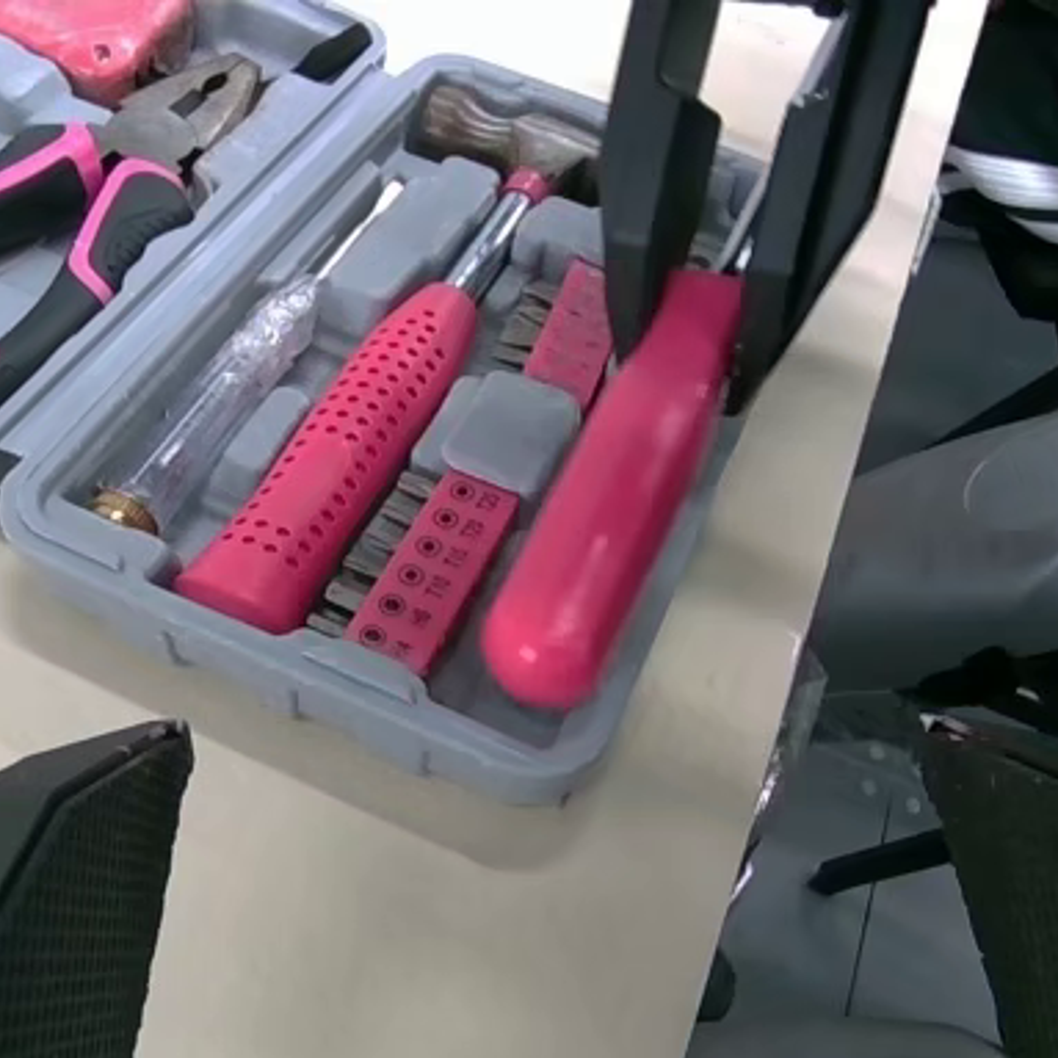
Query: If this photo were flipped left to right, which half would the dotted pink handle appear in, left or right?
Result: right
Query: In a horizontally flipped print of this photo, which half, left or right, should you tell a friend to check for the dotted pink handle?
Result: right
